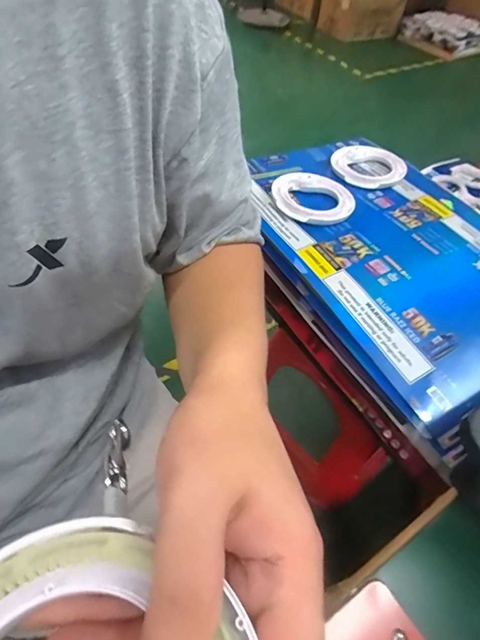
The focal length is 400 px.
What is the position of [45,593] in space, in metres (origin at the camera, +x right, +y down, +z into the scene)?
(-0.076, 0.106, 0.156)

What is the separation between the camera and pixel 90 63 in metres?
0.182

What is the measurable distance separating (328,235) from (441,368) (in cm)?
25.0

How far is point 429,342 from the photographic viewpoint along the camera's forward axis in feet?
1.654

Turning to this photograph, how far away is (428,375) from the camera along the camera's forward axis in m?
0.483

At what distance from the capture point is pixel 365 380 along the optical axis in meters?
0.516

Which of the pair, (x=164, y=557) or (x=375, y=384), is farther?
(x=375, y=384)

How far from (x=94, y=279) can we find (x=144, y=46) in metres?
0.131

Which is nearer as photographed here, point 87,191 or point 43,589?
point 43,589

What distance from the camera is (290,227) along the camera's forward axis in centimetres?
61.6

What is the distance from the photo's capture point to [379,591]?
0.214 meters

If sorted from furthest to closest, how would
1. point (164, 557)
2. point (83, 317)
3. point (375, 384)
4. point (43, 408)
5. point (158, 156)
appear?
point (375, 384)
point (43, 408)
point (83, 317)
point (158, 156)
point (164, 557)

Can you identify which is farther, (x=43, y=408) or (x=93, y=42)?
(x=43, y=408)

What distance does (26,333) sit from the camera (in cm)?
24.7

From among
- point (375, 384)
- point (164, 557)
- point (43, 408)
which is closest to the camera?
point (164, 557)

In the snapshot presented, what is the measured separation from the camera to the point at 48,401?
0.318 meters

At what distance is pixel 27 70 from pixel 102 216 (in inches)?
2.94

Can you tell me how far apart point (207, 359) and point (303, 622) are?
0.388 ft

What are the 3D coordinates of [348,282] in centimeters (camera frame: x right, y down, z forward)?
(15.0, -5.2, 55.5)

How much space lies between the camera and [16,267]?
212mm

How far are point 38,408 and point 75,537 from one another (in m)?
0.178

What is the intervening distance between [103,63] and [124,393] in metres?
0.299

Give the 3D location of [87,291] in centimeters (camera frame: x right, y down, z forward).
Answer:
(-9.8, -1.8, 25.9)
